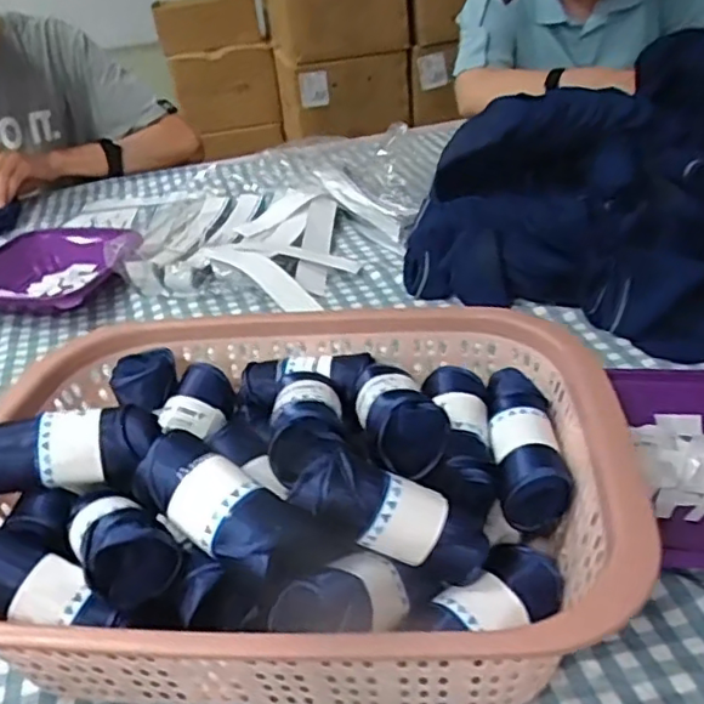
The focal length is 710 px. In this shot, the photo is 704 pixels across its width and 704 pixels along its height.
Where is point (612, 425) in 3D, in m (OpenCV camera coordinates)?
(0.144, 0.041, 0.391)

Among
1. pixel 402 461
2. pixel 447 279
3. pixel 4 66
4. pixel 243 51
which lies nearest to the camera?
pixel 402 461

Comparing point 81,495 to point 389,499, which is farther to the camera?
point 81,495

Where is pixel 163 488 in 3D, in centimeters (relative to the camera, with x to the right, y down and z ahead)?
(-9.7, 7.0, 36.4)

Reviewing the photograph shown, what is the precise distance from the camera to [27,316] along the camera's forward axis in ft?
2.595

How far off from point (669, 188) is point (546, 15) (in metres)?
0.760

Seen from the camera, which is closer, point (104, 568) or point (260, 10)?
point (104, 568)

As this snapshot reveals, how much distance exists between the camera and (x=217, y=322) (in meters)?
0.525

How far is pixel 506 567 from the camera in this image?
384mm

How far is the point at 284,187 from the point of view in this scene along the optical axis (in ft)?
3.183

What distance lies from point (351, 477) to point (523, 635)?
4.50 inches

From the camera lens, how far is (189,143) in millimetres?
1245

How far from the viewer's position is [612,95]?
767 mm

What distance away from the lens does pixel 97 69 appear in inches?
46.79

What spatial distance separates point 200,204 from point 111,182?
261 mm

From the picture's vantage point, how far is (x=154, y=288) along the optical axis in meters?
0.806

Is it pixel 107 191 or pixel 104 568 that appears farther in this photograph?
pixel 107 191

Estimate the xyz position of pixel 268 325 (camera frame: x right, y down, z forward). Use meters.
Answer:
(-0.061, -0.019, 0.522)

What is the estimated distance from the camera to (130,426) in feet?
1.367

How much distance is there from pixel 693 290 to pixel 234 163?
2.485ft

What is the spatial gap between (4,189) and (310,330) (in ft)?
2.464

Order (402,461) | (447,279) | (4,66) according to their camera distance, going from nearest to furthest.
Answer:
(402,461), (447,279), (4,66)

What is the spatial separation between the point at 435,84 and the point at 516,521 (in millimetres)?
1709
